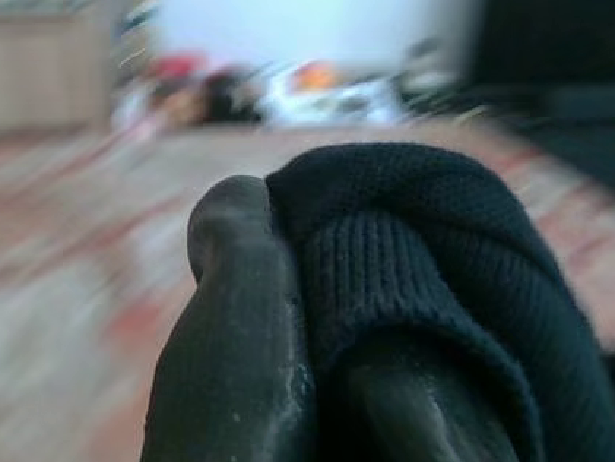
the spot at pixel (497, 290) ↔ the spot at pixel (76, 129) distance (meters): 0.839
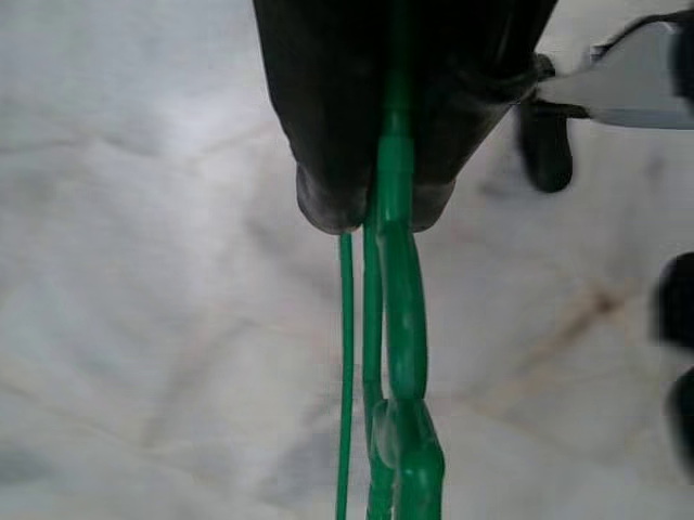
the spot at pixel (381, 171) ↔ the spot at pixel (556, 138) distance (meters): 0.599
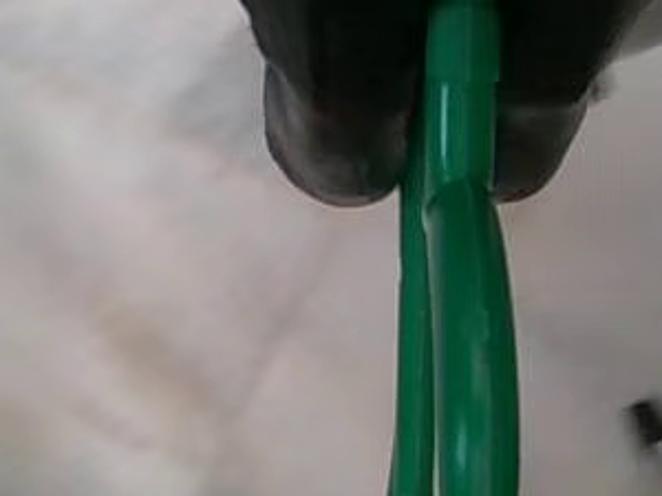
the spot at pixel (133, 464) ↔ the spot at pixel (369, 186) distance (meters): 0.552
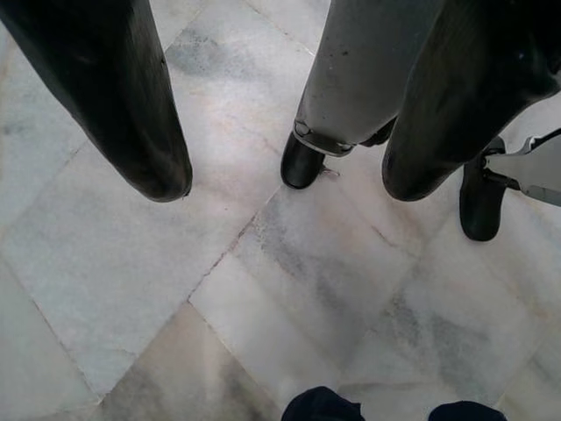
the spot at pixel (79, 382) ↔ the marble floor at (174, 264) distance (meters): 0.260
